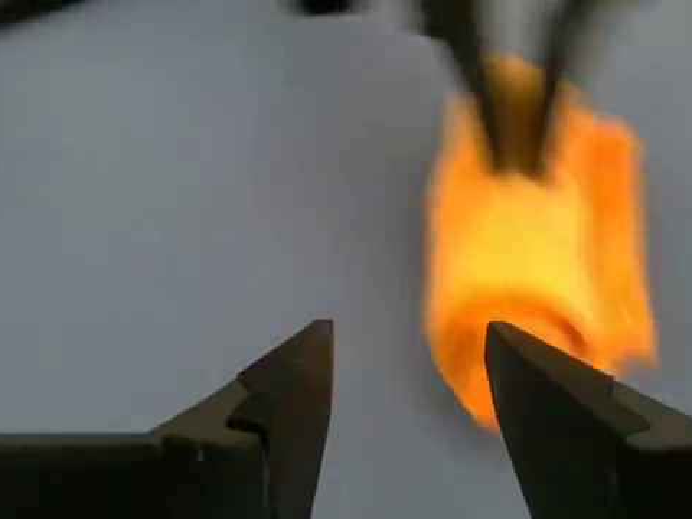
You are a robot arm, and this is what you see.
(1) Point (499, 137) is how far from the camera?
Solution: It's 19 cm away.
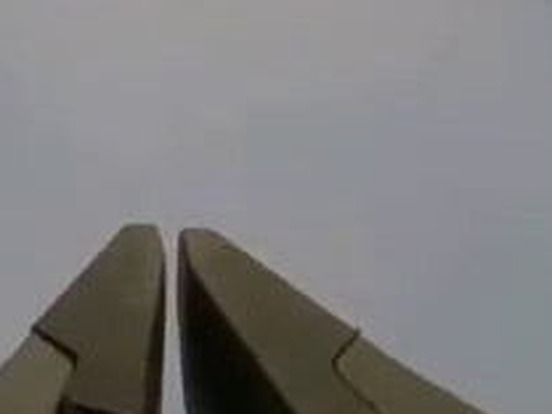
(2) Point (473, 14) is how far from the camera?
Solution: It's 44 cm away.
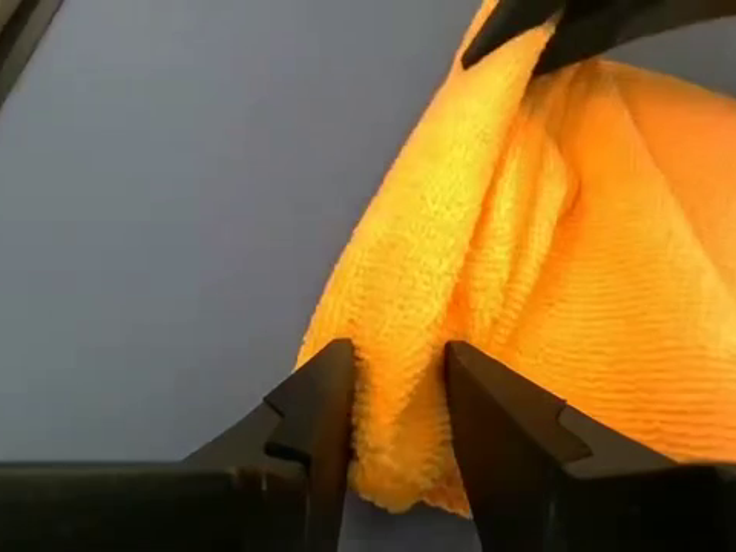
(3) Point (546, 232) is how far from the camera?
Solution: It's 14 cm away.
